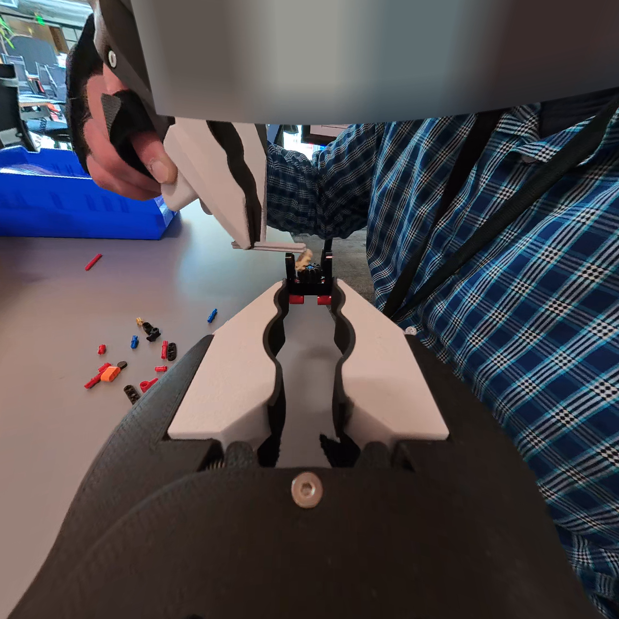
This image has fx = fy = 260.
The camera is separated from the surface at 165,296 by 358 mm.
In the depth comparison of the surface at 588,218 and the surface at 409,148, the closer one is the surface at 588,218.
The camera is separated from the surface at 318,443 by 223 mm.
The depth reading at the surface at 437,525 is 45 mm.
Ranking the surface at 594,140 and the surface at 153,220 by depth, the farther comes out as the surface at 153,220.
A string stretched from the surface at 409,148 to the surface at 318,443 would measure 291 mm.
